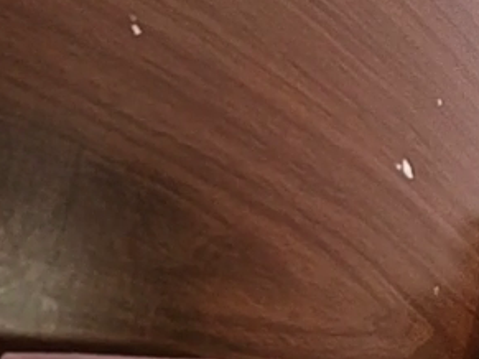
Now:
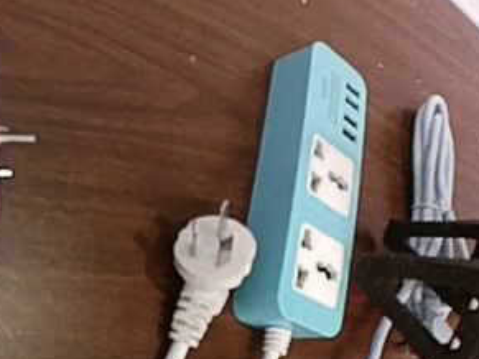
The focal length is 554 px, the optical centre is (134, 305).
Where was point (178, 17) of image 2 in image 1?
[435, 234]
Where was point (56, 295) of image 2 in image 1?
out of view
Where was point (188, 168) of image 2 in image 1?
out of view
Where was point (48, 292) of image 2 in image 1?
out of view
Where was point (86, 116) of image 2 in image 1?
out of view
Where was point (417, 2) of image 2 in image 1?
out of view
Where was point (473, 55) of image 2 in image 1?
out of view
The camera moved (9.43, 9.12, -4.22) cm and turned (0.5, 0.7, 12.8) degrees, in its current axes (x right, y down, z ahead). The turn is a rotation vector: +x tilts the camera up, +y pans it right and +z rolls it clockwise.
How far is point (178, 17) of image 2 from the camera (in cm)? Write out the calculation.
In image 1: (435, 234)
Lens distortion: too large to triangulate
Depth by eye: about 25.6 cm
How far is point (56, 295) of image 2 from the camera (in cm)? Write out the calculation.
In image 1: out of view, so can't triangulate
Depth by eye: about 21.7 cm
